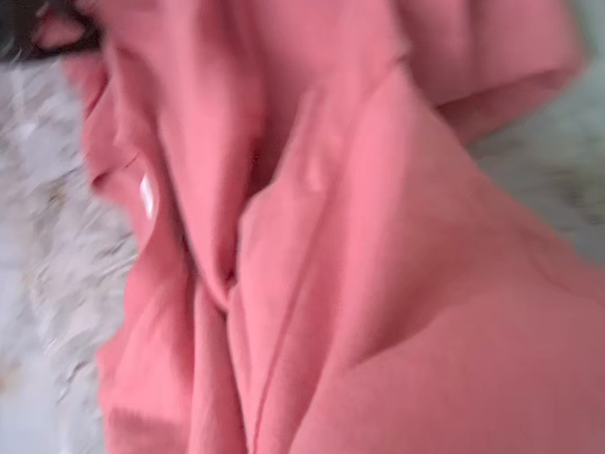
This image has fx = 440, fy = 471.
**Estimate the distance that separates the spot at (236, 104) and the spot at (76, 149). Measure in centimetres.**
18.8 centimetres

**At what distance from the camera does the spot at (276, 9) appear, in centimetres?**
28.2 centimetres

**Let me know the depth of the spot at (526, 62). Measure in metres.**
0.228 metres

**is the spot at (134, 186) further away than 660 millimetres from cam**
no

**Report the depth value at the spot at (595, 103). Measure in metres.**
0.219 metres

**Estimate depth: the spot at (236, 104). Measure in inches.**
10.0 inches

